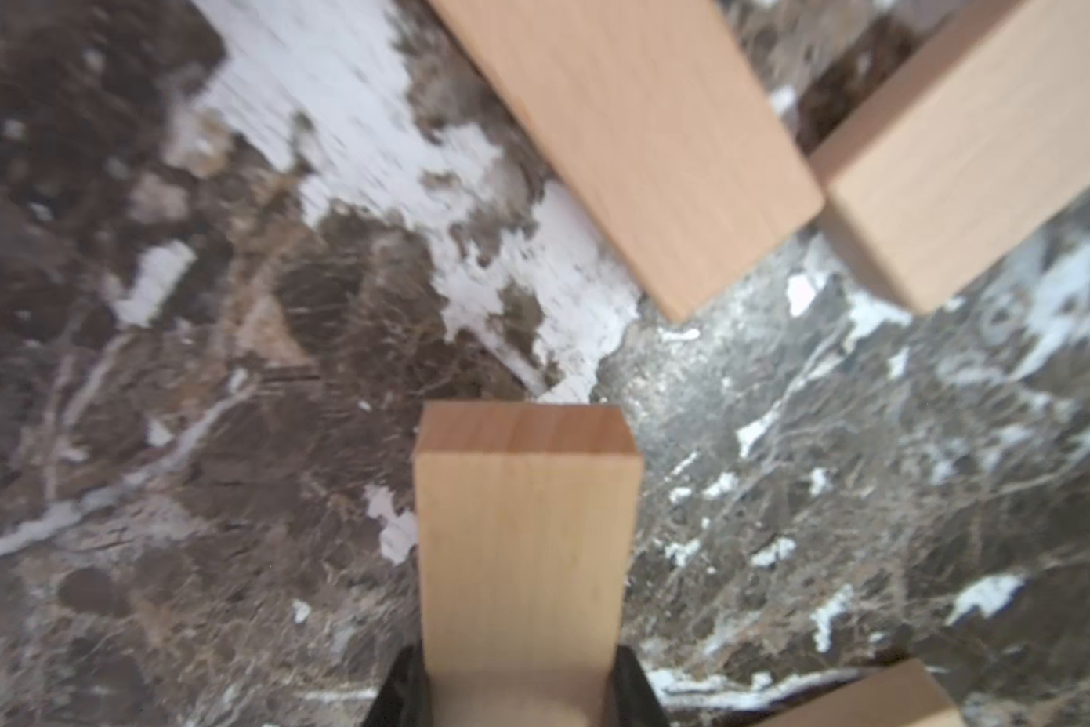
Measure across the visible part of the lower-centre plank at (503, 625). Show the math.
Actual size ≈ 3.0 cm
Edges: (422, 625), (618, 625)
Size in the image = 618 − 422 = 196 px
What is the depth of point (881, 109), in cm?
7.9
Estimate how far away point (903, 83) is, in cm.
7.9
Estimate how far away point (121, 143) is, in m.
0.091
